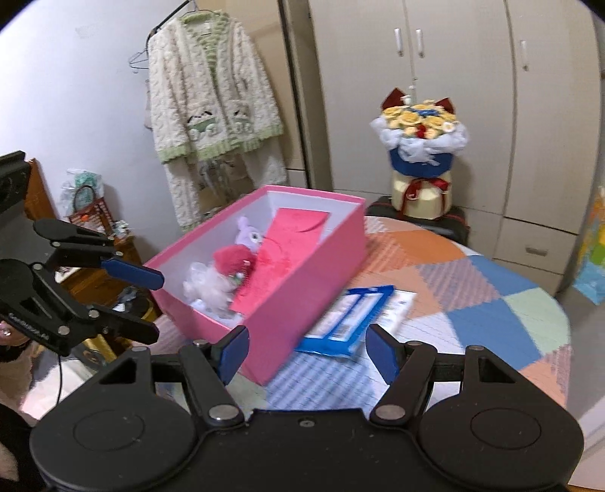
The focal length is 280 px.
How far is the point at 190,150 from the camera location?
0.973 m

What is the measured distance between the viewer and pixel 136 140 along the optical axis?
4.148 ft

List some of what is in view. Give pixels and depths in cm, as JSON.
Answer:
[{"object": "flower bouquet", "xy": [420, 151], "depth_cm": 64.4}, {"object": "pink box", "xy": [303, 280], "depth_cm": 31.9}, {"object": "pink envelope", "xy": [287, 250], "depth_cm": 39.8}, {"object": "pink pompom", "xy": [231, 258], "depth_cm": 37.7}, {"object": "cardigan", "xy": [212, 110], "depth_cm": 93.2}, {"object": "purple plush", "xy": [248, 235], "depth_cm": 46.2}]

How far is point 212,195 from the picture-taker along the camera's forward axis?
5.297 feet

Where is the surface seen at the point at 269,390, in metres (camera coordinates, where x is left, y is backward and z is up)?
(0.043, -0.310, -0.144)

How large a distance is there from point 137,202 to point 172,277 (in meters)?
1.343

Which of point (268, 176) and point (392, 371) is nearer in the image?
point (392, 371)

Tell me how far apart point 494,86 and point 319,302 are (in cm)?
89.1

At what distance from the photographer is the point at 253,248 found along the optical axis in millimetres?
449

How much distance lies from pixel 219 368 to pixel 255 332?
177mm

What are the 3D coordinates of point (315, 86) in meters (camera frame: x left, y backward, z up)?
(-0.043, -1.111, 0.839)

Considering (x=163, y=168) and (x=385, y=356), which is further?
(x=163, y=168)

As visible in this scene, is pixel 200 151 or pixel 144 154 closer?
pixel 200 151

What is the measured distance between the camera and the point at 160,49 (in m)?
0.706

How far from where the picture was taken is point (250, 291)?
0.387m

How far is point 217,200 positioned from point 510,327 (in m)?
1.640

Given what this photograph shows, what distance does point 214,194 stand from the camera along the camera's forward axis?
5.320 ft

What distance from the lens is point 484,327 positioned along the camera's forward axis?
330 millimetres
